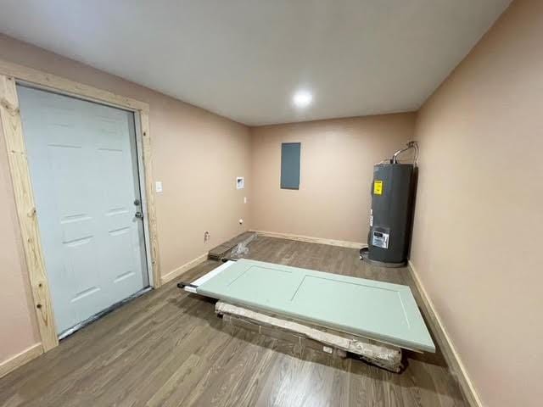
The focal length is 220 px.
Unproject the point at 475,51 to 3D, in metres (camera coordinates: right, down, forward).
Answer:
(1.51, -1.13, 1.61)

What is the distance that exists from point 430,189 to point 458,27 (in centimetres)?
158

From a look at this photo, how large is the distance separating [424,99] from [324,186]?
1.94m

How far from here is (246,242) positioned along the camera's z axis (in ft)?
13.7

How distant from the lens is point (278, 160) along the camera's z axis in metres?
4.50

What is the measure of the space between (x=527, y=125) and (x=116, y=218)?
3.15 metres

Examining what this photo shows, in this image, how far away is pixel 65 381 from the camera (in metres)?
1.47

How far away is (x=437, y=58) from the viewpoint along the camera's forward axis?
182cm

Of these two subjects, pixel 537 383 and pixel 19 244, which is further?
pixel 19 244

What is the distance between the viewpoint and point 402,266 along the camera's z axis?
3232 millimetres

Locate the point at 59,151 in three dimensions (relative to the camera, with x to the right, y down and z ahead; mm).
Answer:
(-1735, -428, 1783)

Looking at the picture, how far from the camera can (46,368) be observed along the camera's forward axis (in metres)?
1.57

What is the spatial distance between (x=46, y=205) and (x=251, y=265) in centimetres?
192

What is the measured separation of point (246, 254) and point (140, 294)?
1.63m

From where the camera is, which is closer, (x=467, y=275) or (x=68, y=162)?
(x=467, y=275)

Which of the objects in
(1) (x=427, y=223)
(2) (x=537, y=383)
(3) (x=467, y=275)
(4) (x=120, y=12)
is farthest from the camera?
(1) (x=427, y=223)

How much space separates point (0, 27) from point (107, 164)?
3.46 ft

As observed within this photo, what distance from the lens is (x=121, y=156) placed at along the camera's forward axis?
88.8 inches

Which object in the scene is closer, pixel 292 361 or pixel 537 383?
pixel 537 383

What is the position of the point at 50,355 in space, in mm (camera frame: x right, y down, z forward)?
(-1700, 1171, 1674)

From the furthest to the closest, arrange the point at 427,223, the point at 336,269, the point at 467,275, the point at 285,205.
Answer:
the point at 285,205 > the point at 336,269 > the point at 427,223 > the point at 467,275

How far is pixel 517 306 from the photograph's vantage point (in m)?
1.04

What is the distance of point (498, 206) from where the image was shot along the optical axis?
1244 millimetres
